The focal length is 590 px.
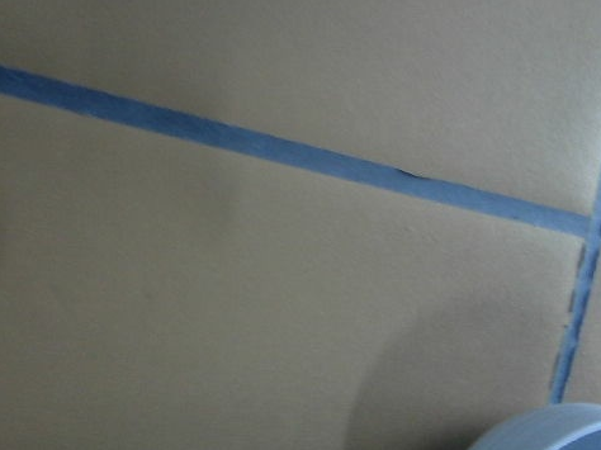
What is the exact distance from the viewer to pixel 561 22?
0.880 ft

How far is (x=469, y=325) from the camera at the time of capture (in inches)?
10.76

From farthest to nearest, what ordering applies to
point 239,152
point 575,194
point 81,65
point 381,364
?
point 575,194 > point 381,364 > point 239,152 > point 81,65

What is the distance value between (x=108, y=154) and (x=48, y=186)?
24 millimetres

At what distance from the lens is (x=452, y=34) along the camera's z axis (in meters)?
0.252

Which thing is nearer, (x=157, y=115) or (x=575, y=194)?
(x=157, y=115)

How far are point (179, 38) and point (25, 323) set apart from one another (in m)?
0.120

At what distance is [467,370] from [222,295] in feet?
0.392

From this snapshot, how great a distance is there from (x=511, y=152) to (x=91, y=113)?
180mm

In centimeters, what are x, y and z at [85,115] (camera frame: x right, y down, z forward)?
(-7.9, -4.0, 21.0)

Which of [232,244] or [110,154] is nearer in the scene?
[110,154]

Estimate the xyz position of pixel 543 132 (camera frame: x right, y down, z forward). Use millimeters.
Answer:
(109, -42, 273)

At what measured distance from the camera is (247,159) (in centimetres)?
23.1

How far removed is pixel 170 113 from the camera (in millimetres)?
219

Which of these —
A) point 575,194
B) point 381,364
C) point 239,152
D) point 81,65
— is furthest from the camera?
point 575,194

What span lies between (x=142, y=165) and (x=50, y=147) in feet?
0.110

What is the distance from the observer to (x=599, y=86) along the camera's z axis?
0.916ft

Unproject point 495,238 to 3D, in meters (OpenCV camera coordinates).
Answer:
(0.087, 0.006, 0.272)

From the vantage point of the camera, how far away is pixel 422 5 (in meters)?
0.246

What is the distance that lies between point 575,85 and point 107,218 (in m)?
0.214

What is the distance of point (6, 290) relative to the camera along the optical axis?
20.9cm

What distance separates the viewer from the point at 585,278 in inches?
11.43

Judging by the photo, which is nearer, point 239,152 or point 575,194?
point 239,152
